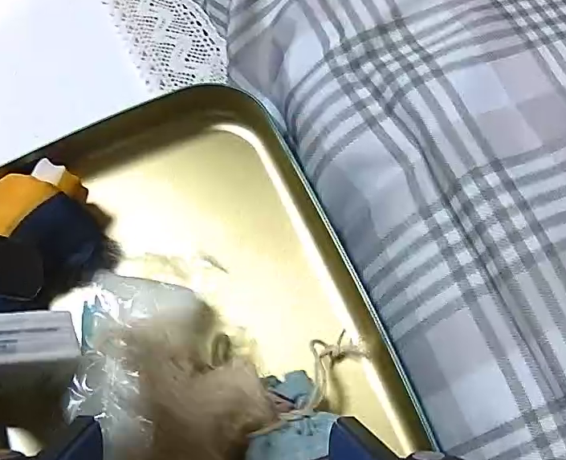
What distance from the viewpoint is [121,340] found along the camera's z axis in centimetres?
23.2

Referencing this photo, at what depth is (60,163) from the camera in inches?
12.40

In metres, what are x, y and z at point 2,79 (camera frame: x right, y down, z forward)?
(-0.208, -0.117, 0.408)

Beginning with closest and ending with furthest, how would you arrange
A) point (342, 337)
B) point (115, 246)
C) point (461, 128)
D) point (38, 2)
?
point (461, 128), point (342, 337), point (115, 246), point (38, 2)

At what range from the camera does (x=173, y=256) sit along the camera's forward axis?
0.998ft

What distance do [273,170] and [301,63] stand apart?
0.060 meters

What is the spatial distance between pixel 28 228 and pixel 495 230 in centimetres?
21.0

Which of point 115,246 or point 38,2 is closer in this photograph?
point 115,246

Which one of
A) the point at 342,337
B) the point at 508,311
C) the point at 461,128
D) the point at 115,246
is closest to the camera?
the point at 508,311

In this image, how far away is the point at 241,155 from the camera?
328 mm

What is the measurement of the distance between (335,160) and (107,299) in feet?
0.402

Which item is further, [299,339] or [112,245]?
[112,245]

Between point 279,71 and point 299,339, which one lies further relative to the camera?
point 279,71

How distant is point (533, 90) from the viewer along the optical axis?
252mm

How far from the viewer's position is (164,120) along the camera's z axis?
12.83 inches

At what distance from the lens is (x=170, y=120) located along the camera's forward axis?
0.329m

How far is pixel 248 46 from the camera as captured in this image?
1.069 feet

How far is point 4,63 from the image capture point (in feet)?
1.364

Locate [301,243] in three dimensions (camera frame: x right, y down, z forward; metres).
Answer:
(0.009, 0.007, 0.301)

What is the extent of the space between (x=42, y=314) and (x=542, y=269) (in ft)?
0.685

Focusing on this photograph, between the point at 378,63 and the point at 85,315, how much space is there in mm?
180

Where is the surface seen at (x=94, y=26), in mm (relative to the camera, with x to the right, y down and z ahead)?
(-139, -157, 422)

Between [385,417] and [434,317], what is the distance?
5.4 cm
